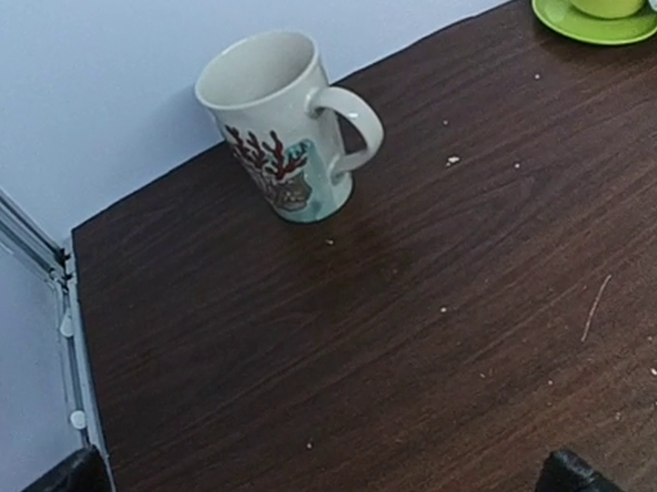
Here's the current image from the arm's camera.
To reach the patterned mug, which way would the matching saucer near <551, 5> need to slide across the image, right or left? Left.
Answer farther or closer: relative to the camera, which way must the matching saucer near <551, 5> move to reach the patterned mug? Closer.
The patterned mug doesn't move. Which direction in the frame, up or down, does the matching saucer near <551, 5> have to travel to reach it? Down.
